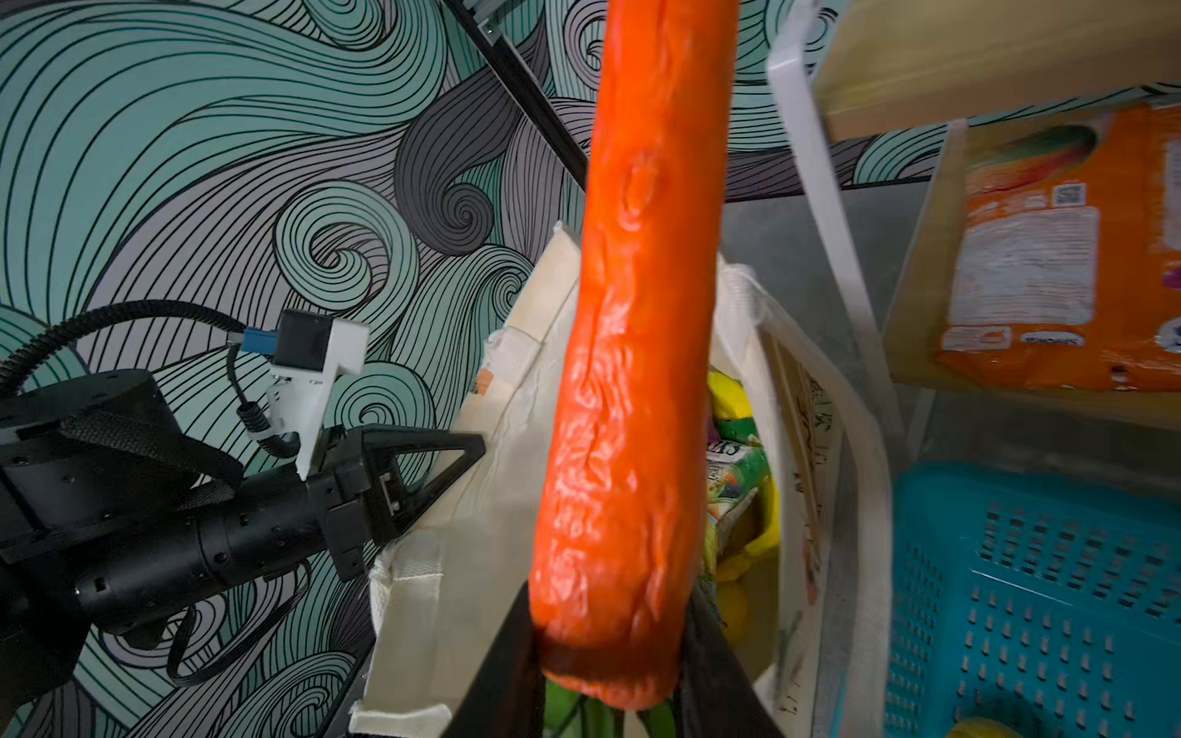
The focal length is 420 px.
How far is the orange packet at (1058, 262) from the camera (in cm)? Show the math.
Physical size ~ 14.6 cm
Edges: (1058, 125), (1058, 387)
Apparent size = 387 - 125 = 262 px
Distance from the camera = focal length * physical size / apparent size = 420 * 14.6 / 262 = 23.4 cm
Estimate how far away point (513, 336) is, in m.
0.311
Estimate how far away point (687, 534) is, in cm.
6.4
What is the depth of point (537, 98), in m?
0.703
